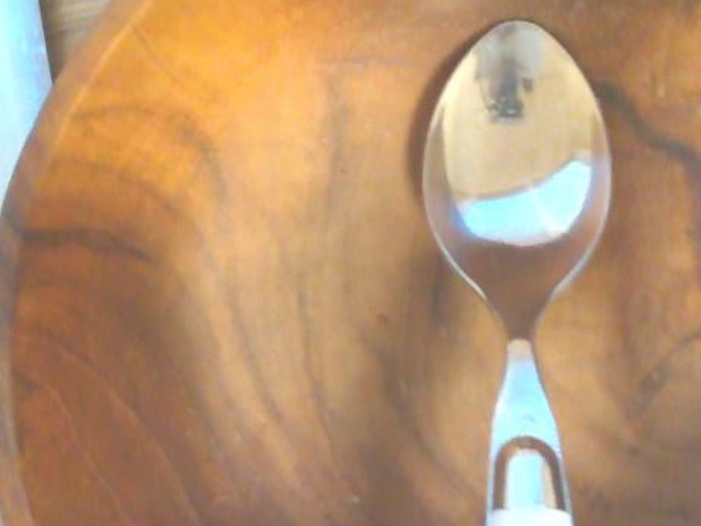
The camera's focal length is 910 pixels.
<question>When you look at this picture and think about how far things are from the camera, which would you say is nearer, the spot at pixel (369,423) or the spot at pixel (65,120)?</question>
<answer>The spot at pixel (65,120)</answer>
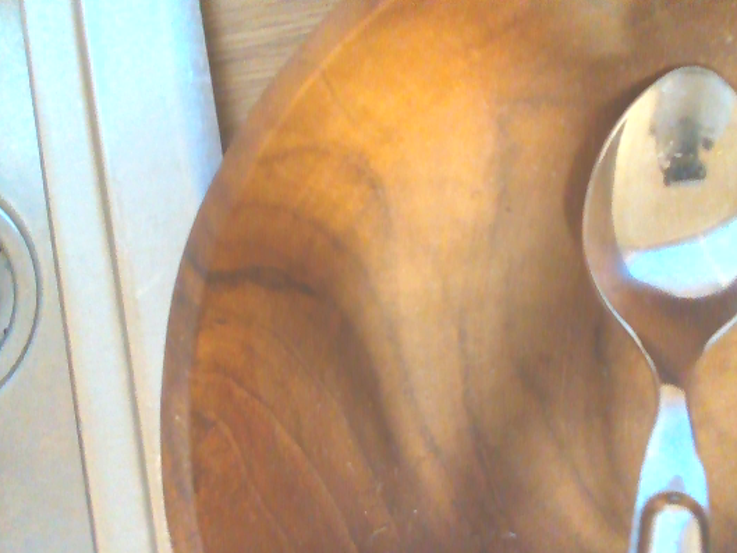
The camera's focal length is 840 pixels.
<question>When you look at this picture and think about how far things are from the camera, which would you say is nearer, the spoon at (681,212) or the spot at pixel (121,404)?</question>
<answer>The spoon at (681,212)</answer>
